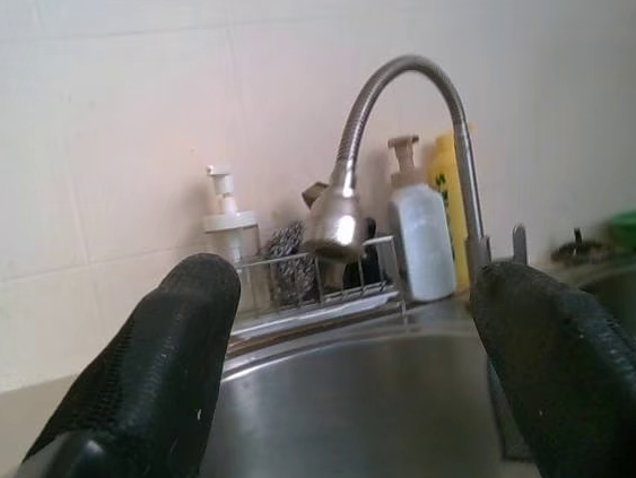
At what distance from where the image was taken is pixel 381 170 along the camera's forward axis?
56.2 centimetres

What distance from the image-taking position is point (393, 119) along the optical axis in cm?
56.6

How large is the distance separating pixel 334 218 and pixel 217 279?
19.3 centimetres

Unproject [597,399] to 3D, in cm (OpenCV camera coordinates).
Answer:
(3.9, 2.2, 6.3)

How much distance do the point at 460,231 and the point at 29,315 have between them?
47.4 cm

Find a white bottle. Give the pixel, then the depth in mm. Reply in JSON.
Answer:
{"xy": [425, 241], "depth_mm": 510}

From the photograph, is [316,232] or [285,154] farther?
[285,154]

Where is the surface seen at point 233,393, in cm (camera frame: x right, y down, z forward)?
(-7.4, 13.4, 40.4)

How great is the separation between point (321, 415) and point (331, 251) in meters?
0.223

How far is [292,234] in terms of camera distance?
46.7 cm

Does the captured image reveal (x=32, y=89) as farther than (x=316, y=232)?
Yes

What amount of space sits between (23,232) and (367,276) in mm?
353

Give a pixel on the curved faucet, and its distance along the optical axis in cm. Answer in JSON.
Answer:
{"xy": [353, 173], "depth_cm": 30.3}

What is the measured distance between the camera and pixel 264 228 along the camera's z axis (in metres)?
0.524

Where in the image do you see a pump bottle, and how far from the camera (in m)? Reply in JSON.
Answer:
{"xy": [228, 223], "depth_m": 0.462}

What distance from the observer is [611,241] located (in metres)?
0.651

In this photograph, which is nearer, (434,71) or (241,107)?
(434,71)

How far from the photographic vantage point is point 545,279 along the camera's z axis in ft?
0.263

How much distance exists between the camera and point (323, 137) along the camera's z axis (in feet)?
1.784

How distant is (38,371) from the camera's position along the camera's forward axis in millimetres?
471
